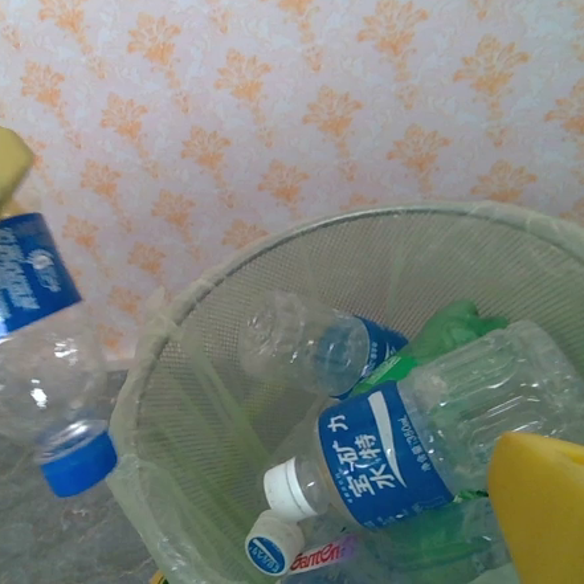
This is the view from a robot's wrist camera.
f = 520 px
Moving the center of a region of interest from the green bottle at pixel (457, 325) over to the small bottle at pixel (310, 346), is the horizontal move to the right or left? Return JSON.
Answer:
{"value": "left"}
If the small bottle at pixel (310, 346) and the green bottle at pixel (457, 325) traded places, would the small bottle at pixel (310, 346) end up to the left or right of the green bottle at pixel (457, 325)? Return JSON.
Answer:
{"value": "right"}
